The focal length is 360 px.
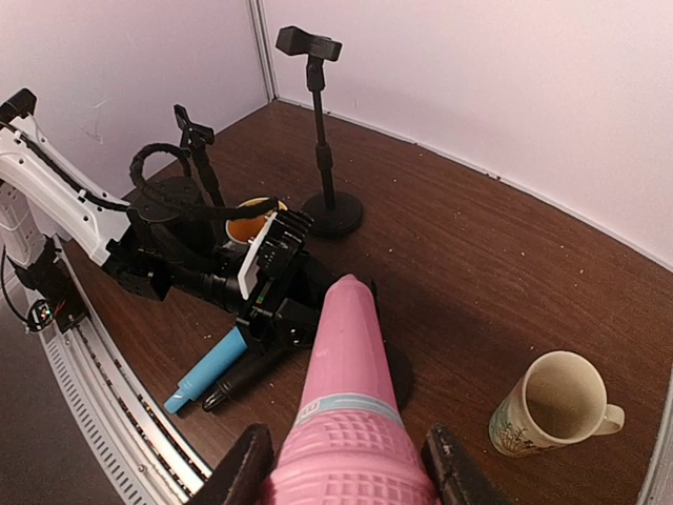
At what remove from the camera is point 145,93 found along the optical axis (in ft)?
2.319

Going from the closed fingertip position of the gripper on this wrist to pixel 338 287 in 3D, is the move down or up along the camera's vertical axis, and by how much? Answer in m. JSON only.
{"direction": "up", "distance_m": 0.030}

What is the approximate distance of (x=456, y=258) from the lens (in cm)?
55.0

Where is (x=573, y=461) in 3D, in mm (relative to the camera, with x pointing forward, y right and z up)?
(327, 291, -265)

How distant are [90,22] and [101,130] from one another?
0.253 metres

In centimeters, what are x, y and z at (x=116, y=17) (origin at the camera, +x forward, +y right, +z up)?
(54.7, -48.7, 50.1)

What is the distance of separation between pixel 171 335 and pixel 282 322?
0.990 ft

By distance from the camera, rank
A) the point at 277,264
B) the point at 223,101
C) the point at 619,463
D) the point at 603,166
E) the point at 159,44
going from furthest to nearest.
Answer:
the point at 223,101 > the point at 159,44 > the point at 603,166 > the point at 619,463 > the point at 277,264

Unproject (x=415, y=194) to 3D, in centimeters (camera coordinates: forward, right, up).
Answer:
(65.5, 13.8, 10.5)

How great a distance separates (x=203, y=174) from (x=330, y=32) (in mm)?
498

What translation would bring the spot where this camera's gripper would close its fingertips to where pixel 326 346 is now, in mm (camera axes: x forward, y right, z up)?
(49, -8, 15)

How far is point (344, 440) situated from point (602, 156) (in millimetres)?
674

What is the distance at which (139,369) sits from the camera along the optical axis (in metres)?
0.451

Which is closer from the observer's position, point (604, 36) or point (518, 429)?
point (518, 429)

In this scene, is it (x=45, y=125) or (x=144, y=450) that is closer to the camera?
(x=144, y=450)

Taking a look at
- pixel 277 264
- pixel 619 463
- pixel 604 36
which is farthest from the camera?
pixel 604 36

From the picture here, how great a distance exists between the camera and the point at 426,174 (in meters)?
0.693

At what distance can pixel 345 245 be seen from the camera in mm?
582

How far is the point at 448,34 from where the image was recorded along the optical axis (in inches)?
22.43

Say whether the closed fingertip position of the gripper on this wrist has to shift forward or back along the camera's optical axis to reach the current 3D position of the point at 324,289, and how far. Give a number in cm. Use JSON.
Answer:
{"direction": "forward", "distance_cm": 20.9}

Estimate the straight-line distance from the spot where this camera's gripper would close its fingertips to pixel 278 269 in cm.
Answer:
16.6

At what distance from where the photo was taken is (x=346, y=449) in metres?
0.075

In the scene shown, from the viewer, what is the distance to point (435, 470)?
0.073 metres

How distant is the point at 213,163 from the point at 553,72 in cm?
72.6

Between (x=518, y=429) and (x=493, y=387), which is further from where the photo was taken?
(x=493, y=387)

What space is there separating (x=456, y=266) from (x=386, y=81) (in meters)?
0.456

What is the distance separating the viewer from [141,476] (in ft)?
1.135
